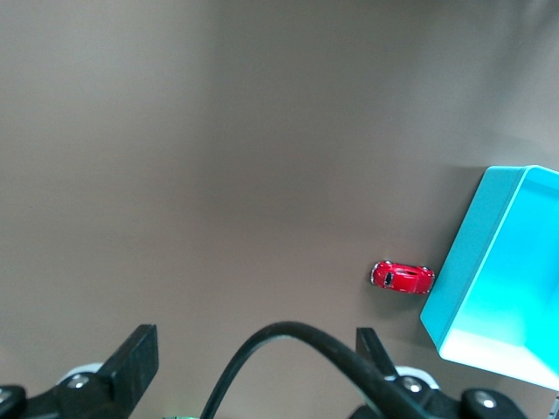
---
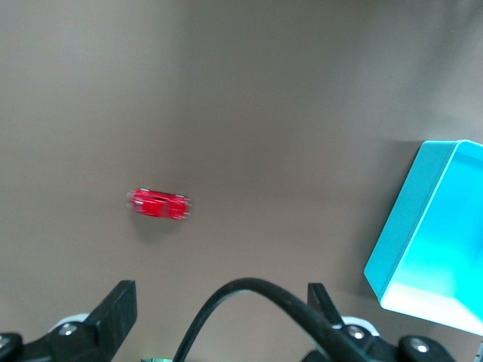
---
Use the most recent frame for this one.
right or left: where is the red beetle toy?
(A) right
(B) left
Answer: B
